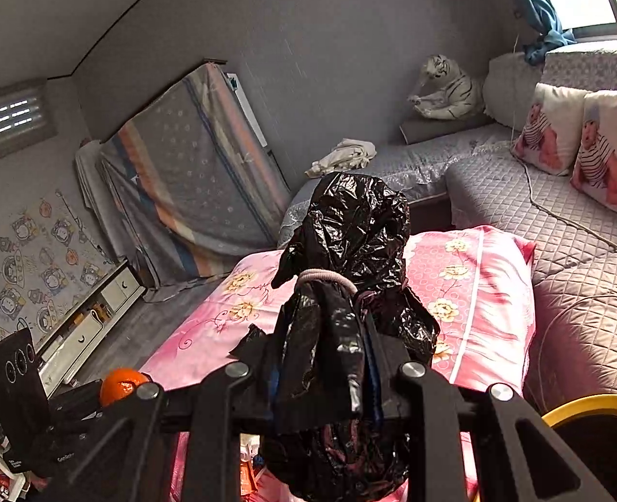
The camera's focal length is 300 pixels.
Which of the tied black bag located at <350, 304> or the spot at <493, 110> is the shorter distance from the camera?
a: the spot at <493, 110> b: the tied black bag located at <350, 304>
b
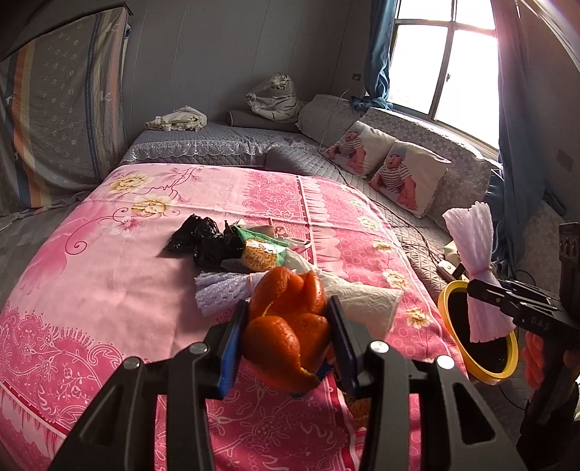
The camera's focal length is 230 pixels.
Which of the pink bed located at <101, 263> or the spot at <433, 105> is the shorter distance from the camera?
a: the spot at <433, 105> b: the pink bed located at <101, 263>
b
